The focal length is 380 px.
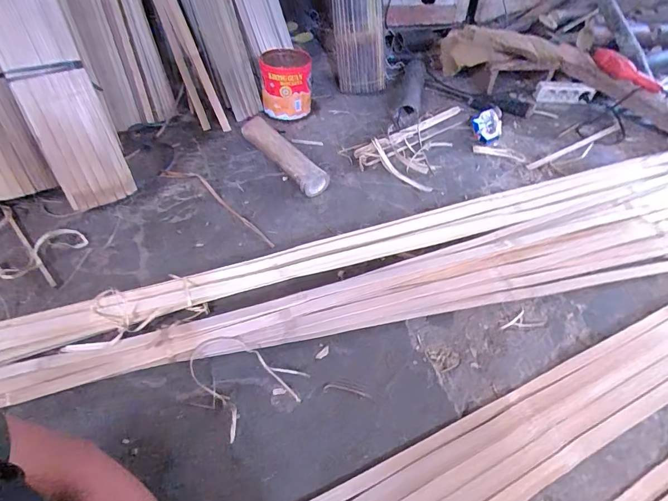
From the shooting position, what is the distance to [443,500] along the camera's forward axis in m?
0.515

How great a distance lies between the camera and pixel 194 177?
0.927 meters

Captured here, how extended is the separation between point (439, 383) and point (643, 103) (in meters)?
1.262

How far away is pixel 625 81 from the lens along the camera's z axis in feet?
4.142

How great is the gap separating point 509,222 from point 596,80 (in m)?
0.831

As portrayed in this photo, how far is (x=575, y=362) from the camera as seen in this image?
66.0 cm

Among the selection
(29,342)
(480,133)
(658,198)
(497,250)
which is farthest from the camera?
(480,133)

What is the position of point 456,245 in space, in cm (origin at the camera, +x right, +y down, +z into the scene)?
(26.3, -1.0, 82.2)

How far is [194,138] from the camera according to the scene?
108.5cm

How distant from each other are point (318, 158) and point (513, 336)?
2.216ft

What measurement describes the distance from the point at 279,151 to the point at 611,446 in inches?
34.28

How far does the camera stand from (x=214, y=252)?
789 mm

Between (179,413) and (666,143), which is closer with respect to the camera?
(179,413)

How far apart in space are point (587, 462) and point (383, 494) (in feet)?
0.999

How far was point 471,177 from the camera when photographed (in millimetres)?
1022

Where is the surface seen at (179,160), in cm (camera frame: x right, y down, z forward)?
(-43.2, -25.0, 106.7)

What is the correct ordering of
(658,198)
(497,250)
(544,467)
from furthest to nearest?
(658,198) > (497,250) > (544,467)

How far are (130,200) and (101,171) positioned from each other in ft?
0.299

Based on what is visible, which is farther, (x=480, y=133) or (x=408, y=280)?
(x=480, y=133)

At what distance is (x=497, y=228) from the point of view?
2.808 feet

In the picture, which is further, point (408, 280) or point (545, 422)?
point (408, 280)

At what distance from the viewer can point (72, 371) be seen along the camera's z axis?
1.896ft

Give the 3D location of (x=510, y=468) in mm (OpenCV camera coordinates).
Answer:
(252, 311, 546)
